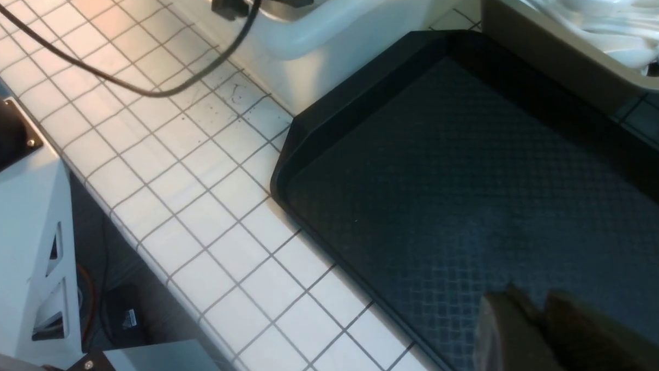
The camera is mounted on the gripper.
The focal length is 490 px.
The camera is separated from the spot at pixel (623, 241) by 442 millimetres.
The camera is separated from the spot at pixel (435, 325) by 418 millimetres.
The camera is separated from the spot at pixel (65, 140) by 531 millimetres.
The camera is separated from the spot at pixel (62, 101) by 555 millimetres.
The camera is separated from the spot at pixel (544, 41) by 473 millimetres.
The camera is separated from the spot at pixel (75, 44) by 593 millimetres.
